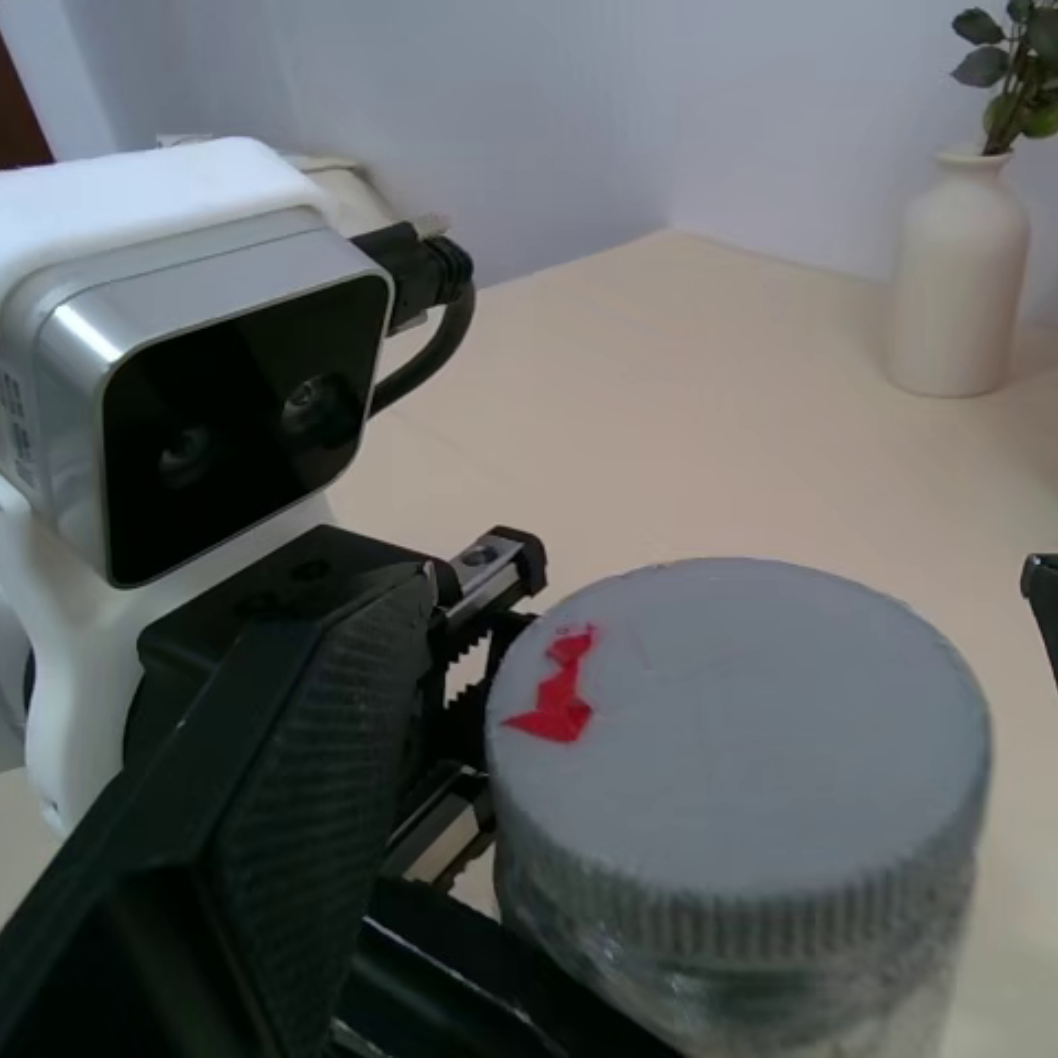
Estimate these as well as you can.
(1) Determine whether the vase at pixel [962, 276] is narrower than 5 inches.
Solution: yes
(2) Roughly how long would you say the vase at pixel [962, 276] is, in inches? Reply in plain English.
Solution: In the real world, the longest dimension of the vase at pixel [962, 276] is about 5.4 inches.
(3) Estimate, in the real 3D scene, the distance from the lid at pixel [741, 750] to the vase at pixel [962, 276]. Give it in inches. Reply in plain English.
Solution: Straight-line distance, the lid at pixel [741, 750] to the vase at pixel [962, 276]: 18.8 inches.
